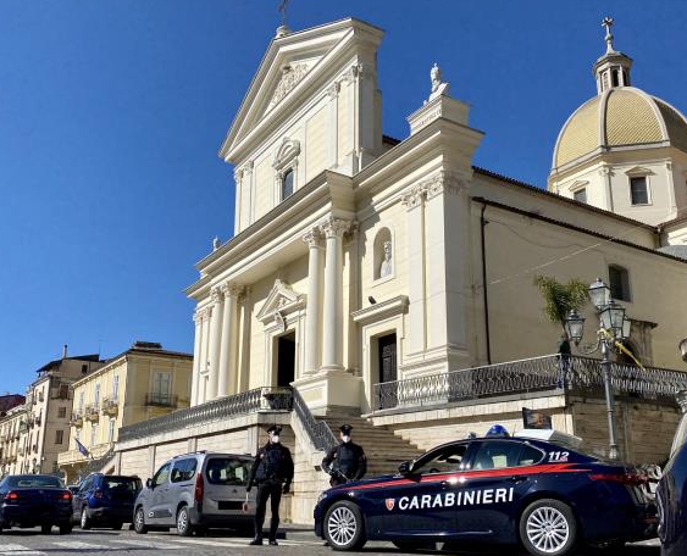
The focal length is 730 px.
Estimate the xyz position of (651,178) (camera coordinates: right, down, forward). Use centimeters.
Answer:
(1661, -537, 3987)

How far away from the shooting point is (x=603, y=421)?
50.4 ft

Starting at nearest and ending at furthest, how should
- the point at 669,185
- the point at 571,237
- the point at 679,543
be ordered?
the point at 679,543 < the point at 571,237 < the point at 669,185

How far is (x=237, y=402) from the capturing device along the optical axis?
22.0 metres

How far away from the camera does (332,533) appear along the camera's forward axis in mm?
9633

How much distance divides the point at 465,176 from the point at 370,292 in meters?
4.97

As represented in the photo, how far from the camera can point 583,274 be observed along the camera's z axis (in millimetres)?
25693

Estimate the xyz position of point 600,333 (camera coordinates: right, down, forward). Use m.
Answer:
(4.94, 1.07, 14.14)

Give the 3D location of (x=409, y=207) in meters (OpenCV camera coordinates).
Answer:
(2.07, -2.21, 23.12)

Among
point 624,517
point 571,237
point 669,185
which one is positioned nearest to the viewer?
point 624,517

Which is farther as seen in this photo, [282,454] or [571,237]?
[571,237]

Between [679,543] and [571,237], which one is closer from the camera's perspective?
[679,543]

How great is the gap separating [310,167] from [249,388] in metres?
9.79

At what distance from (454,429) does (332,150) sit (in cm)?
1373

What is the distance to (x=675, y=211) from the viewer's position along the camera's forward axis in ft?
127

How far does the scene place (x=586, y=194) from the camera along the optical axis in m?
41.2

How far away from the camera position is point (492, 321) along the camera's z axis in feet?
72.4

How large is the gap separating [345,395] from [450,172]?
7.75 m

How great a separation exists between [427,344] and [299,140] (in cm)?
1296

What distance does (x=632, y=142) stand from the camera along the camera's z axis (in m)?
40.7

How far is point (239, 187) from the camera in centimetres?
3552

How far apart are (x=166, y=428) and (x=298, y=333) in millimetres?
5953

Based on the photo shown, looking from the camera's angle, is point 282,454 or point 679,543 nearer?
point 679,543
